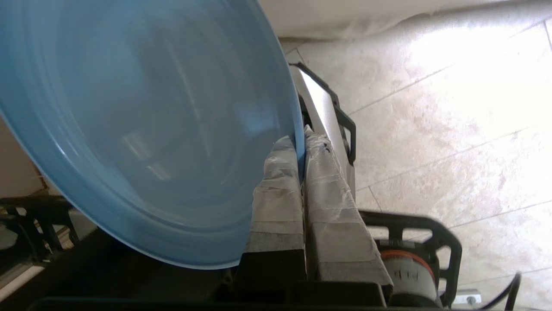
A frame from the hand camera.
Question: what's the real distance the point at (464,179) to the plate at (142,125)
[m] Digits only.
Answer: 1.281

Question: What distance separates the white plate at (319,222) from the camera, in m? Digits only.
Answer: Not visible.

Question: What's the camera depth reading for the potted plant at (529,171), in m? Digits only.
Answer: Not in this picture.

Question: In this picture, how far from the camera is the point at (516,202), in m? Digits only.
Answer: 1.121

